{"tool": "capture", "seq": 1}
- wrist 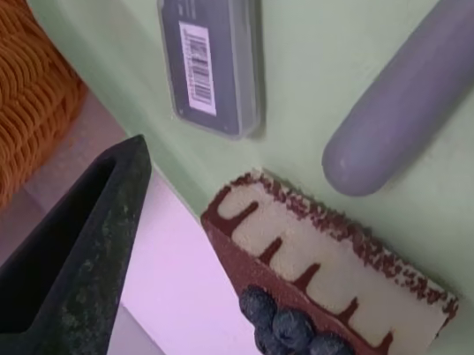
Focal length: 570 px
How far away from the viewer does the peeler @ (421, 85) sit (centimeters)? 15.4 centimeters
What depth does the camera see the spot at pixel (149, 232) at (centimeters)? 33.7 centimeters
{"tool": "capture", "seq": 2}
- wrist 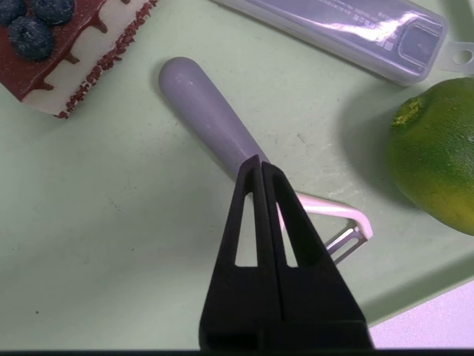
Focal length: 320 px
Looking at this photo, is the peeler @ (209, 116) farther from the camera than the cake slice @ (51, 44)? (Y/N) Y
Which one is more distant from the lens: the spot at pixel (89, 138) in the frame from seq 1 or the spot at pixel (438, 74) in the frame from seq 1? the spot at pixel (89, 138) in the frame from seq 1
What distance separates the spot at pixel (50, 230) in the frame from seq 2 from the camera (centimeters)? 17.9 centimeters
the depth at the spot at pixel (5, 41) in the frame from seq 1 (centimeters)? 25.2 centimeters
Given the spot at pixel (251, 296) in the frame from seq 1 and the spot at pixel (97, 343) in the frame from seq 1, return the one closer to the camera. the spot at pixel (97, 343) in the frame from seq 1
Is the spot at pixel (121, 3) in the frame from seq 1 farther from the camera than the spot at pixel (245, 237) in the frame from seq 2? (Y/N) Y
